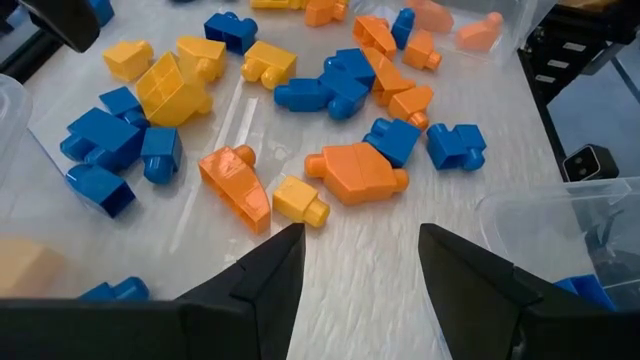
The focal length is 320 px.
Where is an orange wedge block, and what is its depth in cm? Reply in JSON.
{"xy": [235, 188], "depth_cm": 32.7}
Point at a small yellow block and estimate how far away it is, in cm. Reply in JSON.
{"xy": [299, 200], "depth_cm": 33.0}
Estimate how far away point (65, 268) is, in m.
0.293
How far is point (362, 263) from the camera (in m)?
0.337
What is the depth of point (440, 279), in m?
0.088
